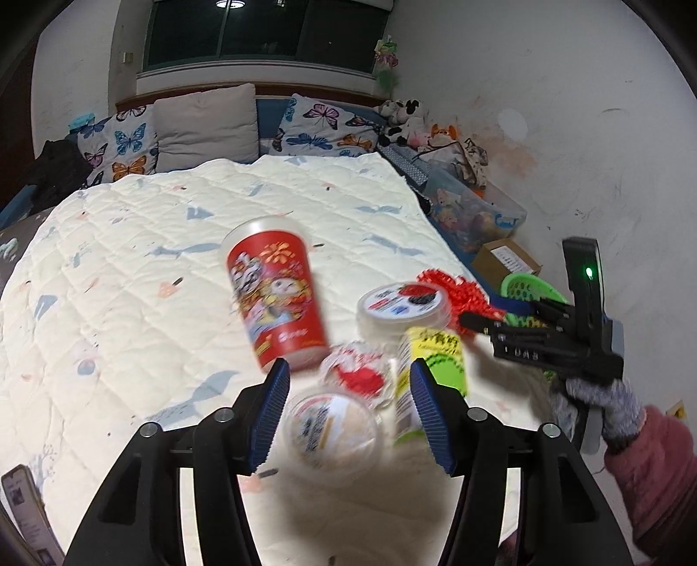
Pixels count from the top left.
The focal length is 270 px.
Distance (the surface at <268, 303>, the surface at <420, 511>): 20 cm
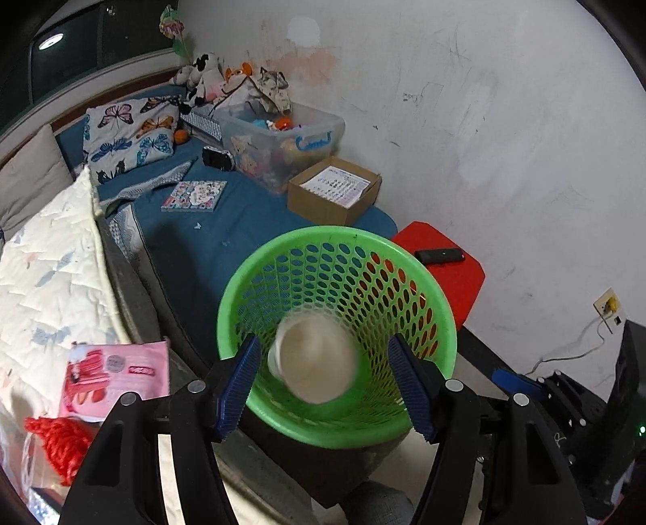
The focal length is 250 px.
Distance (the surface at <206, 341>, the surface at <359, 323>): 33 cm
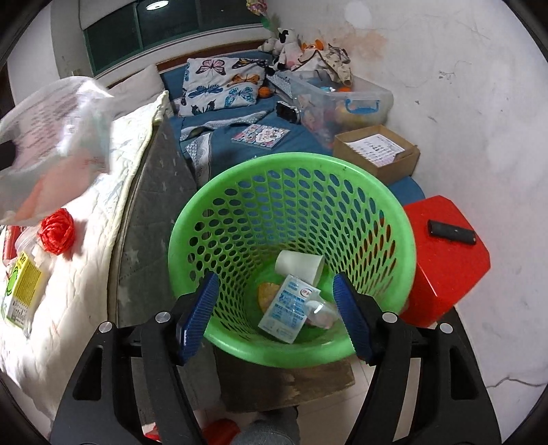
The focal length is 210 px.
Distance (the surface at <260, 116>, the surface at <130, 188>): 93 cm
